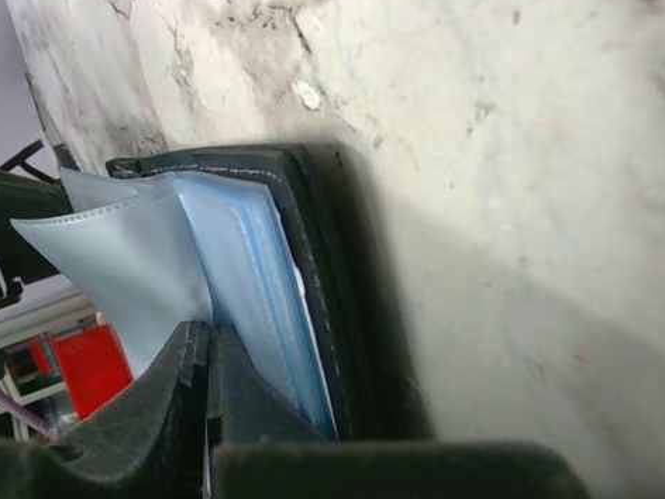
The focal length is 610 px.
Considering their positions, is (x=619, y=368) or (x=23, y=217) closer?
(x=619, y=368)

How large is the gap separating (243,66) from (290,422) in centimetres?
5.2

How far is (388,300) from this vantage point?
76 mm

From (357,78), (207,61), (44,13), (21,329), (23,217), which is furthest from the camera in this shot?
(21,329)

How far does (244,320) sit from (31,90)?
63.9 cm

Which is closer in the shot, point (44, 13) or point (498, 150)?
point (498, 150)

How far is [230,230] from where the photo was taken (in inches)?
3.99

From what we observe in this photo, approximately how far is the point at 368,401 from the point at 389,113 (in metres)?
0.04

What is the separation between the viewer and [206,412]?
3.56 inches

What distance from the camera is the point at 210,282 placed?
13.4cm

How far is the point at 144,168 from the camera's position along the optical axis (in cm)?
16.0

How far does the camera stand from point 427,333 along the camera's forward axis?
0.230 ft

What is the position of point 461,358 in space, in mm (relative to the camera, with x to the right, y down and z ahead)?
(13, 11, 66)

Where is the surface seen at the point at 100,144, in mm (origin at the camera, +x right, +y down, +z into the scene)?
(-108, -49, 273)

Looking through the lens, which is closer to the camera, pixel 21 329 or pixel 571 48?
pixel 571 48

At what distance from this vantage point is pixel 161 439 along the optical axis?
0.08m

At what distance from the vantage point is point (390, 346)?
79mm

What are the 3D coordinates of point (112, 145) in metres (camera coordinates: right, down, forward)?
(-0.089, -0.042, 0.236)

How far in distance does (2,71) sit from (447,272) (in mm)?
692

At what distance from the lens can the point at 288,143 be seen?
8.5cm

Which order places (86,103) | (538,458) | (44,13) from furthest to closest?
(44,13) → (86,103) → (538,458)

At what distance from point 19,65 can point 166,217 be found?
605 millimetres

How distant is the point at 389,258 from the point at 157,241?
7.9cm
